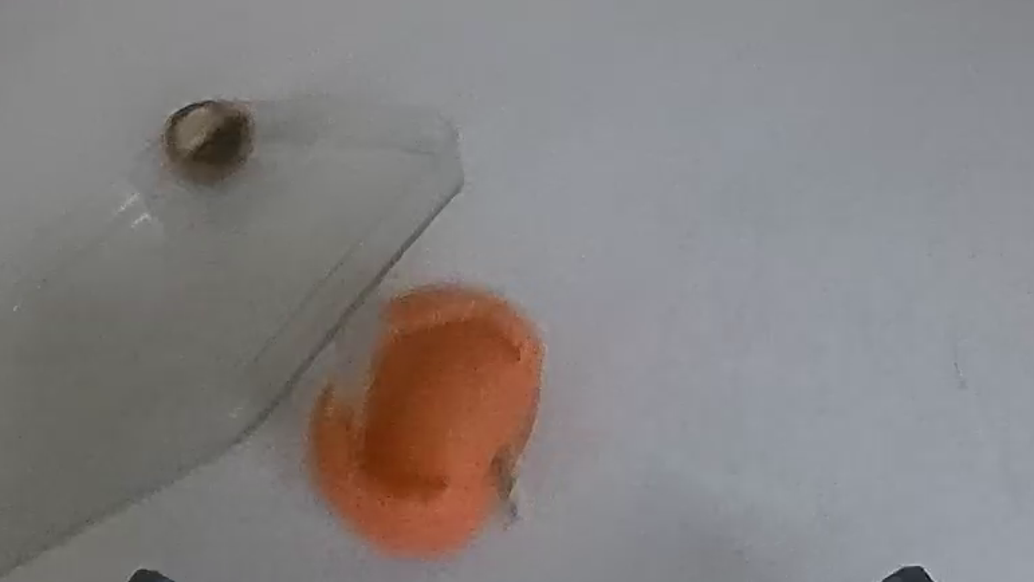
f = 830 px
**Which one is deeper in the image, the orange peel or the brown shell?**
the brown shell

**Longest visible extent of the orange peel (inches)?**
1.9in

**is the orange peel thinner than 2.7in across**
yes

